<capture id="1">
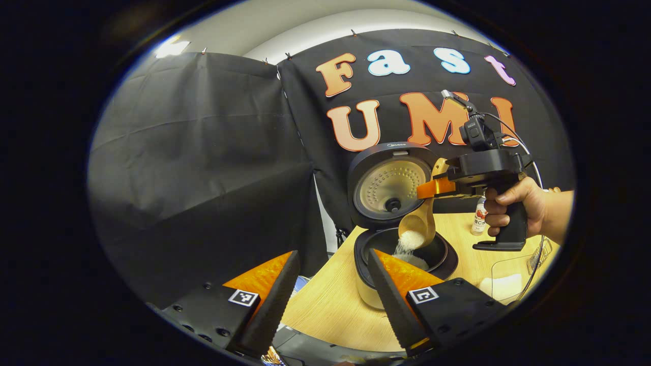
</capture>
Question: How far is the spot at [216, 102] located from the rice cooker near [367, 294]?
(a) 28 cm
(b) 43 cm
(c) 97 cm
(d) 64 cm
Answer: (c)

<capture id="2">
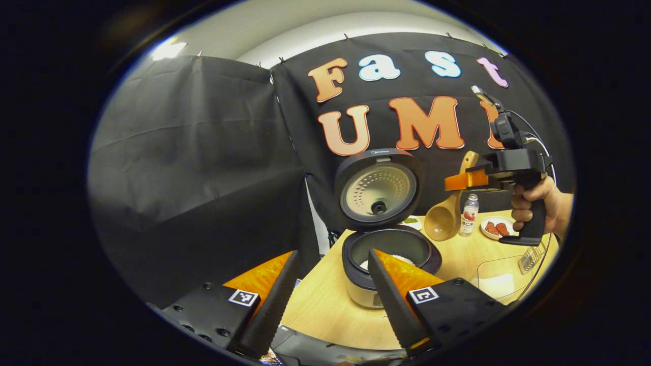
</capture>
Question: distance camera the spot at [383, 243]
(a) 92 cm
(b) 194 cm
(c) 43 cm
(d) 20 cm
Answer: (c)

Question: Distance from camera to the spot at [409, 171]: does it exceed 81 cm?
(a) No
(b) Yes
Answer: (a)

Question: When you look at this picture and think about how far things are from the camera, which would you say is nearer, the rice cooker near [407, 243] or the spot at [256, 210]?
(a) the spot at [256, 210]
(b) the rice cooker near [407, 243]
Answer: (b)

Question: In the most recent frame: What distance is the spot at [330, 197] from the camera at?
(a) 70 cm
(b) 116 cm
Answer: (b)

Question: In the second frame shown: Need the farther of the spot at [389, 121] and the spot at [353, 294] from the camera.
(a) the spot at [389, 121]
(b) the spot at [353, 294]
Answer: (a)

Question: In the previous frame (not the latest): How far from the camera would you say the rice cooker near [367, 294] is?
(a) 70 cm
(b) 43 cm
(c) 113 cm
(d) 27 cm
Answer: (d)

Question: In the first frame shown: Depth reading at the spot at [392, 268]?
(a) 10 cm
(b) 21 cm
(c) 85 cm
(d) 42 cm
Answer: (a)

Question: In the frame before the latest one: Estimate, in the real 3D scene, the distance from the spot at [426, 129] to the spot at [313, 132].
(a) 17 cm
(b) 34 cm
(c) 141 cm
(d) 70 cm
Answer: (d)

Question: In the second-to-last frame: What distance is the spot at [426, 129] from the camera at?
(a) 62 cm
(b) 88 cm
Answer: (a)

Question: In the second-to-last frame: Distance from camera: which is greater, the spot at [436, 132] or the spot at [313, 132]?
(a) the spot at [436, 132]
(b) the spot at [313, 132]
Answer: (b)

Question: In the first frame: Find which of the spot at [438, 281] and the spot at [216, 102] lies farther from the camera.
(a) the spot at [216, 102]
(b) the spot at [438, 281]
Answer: (a)

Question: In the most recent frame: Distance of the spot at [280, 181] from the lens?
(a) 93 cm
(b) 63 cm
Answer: (a)

